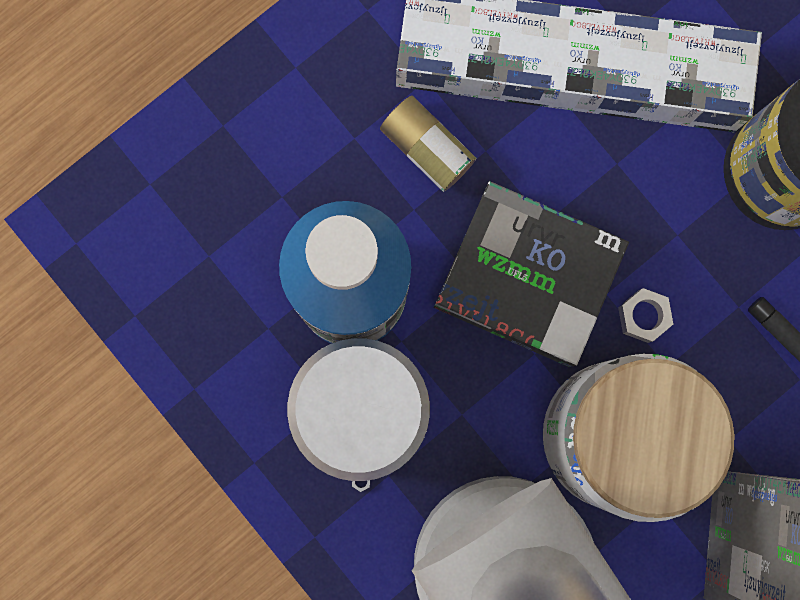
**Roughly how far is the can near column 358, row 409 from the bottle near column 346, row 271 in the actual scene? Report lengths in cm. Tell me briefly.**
8.5 centimeters

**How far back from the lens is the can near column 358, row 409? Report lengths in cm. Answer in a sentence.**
It's 60.9 centimeters away.

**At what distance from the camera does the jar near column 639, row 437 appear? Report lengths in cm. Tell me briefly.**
About 62.0 centimeters.

